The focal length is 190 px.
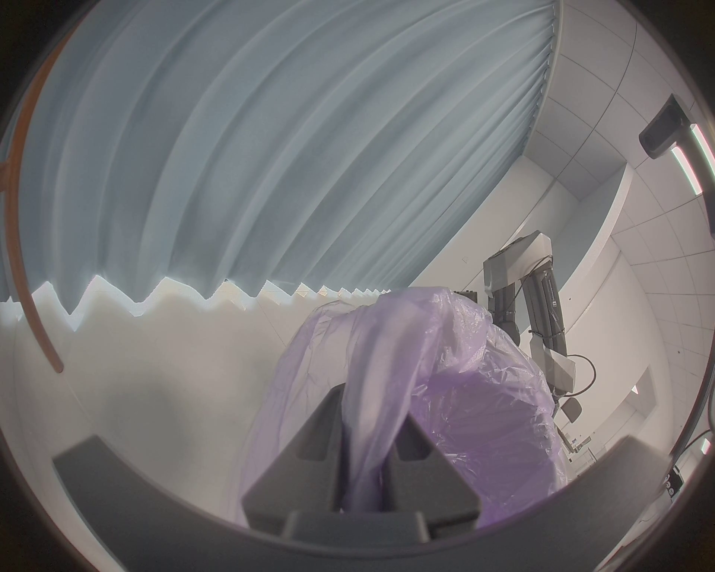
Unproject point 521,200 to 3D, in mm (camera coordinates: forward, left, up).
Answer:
(1809, -2031, 1049)

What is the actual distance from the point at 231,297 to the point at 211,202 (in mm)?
346

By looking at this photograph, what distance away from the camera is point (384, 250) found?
1250 mm

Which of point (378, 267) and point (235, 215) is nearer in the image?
point (235, 215)

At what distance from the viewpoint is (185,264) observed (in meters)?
0.427

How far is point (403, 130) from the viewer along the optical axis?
566 mm

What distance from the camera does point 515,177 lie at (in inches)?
71.94

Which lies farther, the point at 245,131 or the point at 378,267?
the point at 378,267

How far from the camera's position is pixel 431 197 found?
1.095 metres

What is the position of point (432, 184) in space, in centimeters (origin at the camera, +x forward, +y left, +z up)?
(97.8, -42.5, 57.7)

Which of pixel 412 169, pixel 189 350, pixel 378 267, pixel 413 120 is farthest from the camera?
pixel 378 267

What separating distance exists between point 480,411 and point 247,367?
1.756ft

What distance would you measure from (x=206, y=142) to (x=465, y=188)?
1.690 m

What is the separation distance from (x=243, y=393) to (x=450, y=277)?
7.995 feet

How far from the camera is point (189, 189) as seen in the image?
0.319 m

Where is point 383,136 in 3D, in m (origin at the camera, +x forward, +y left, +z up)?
(0.567, -0.093, 0.520)

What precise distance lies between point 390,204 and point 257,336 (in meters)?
0.783

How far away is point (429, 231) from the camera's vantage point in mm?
1552

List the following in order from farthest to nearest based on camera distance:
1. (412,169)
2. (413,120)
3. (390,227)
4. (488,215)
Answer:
(488,215) > (390,227) > (412,169) > (413,120)

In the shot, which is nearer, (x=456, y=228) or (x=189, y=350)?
(x=189, y=350)

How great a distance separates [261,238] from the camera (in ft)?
1.798

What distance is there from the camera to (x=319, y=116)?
361mm

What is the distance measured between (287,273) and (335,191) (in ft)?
1.203
